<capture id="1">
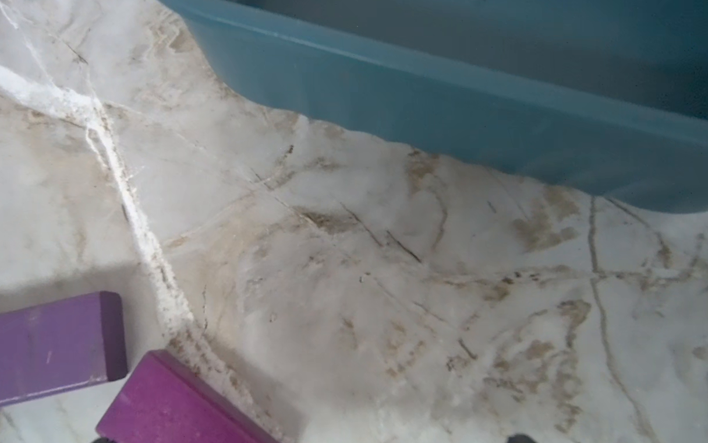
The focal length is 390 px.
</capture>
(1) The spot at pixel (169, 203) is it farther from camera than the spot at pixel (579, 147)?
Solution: yes
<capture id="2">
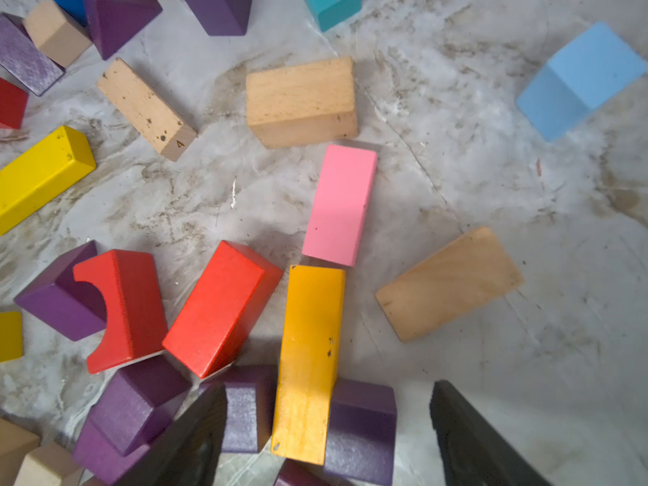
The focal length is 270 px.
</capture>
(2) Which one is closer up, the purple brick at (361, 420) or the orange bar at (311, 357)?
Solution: Of the two, the purple brick at (361, 420) and the orange bar at (311, 357), the one nearest the camera is the purple brick.
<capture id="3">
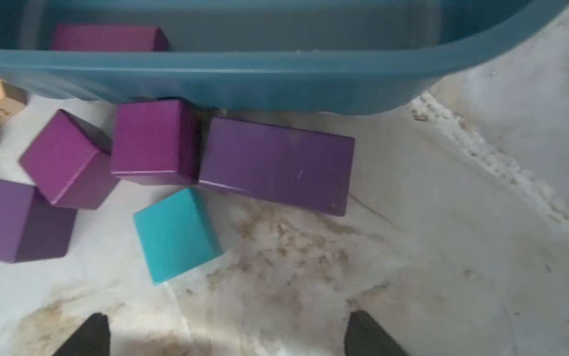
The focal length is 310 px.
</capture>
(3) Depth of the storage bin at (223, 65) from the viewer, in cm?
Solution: Seen from the camera, the storage bin at (223, 65) lies at a depth of 8.8cm.
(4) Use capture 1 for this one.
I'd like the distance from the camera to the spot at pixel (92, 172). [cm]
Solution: The estimated depth of the spot at pixel (92, 172) from the camera is 15.3cm.
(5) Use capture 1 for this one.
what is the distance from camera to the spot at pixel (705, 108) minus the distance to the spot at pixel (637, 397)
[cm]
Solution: The spot at pixel (705, 108) is farther from the camera than the spot at pixel (637, 397) by 2.7cm.
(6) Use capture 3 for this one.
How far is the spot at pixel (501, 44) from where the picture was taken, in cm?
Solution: The distance between the lens and the spot at pixel (501, 44) is 8.5cm.
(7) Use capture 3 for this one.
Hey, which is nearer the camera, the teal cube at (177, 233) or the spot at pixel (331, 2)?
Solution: Of the teal cube at (177, 233) and the spot at pixel (331, 2), the lower depth value goes to the teal cube at (177, 233).
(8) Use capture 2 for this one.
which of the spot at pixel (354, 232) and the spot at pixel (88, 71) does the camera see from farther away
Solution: Comparing how far the spot at pixel (354, 232) and the spot at pixel (88, 71) are from the camera, the farther is the spot at pixel (88, 71).
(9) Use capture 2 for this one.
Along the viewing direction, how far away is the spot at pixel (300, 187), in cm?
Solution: The depth of the spot at pixel (300, 187) is 16.9cm.
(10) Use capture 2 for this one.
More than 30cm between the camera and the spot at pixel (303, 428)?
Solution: no
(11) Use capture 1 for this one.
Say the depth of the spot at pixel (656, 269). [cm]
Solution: The spot at pixel (656, 269) has a depth from the camera of 16.0cm.
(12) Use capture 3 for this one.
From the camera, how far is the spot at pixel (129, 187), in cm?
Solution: Looking through the camera, the spot at pixel (129, 187) is about 14.3cm away.
